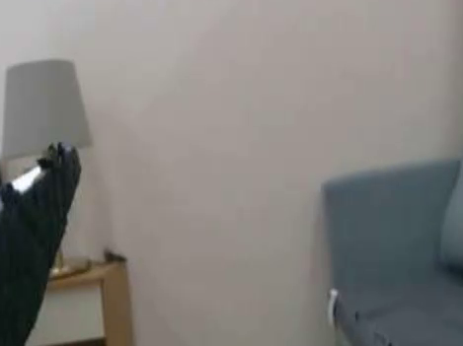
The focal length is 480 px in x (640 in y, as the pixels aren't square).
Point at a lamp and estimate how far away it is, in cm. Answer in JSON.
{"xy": [44, 116], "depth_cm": 167.0}
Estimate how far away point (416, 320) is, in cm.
119.7
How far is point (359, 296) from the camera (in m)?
1.495
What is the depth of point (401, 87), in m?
1.944
